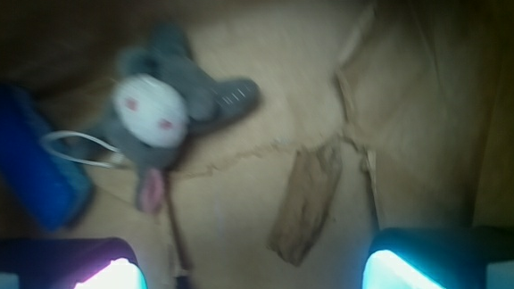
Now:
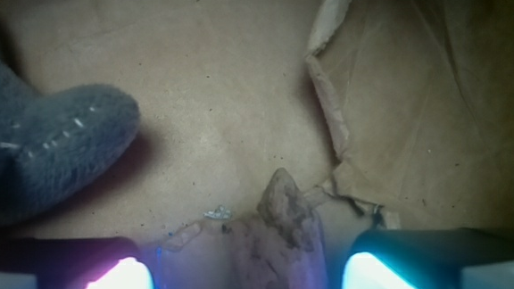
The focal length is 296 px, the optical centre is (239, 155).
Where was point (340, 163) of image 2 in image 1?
[348, 123]
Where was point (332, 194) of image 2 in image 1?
[343, 139]
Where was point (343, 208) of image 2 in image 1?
[348, 147]
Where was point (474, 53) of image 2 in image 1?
[451, 63]
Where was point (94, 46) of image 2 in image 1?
[226, 50]
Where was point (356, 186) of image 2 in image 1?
[356, 135]
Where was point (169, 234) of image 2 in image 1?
[257, 148]
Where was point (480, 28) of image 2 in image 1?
[457, 47]
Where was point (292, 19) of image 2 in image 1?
[336, 35]
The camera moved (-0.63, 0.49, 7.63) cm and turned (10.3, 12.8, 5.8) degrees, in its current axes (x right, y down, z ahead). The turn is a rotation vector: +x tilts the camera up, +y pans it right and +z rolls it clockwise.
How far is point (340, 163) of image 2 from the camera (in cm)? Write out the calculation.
Match in image 1: (348, 123)
Lens distortion: small
With the camera's turn undone = (348, 123) rotated by (-10.3, -12.8, -5.8) degrees = (276, 170)
Shift in x = 276 - 340 = -64 px
Pixels from centre = 276 - 239 = 37 px
Depth = (focal length · move right - pixels from centre · move ahead) / shift = (296 · (-0.63) - 37 · 7.63) / (-64) = (-186.48 - 282.31) / (-64) = -468.79 / (-64) = 7.3 cm
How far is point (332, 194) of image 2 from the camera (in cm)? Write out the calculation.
Match in image 1: (343, 139)
Lens distortion: small
With the camera's turn undone = (343, 139) rotated by (-10.3, -12.8, -5.8) degrees = (274, 185)
Shift in x = 274 - 332 = -58 px
Pixels from centre = 274 - 239 = 35 px
Depth = (focal length · move right - pixels from centre · move ahead) / shift = (296 · (-0.63) - 35 · 7.63) / (-58) = (-186.48 - 267.05) / (-58) = -453.53 / (-58) = 7.8 cm
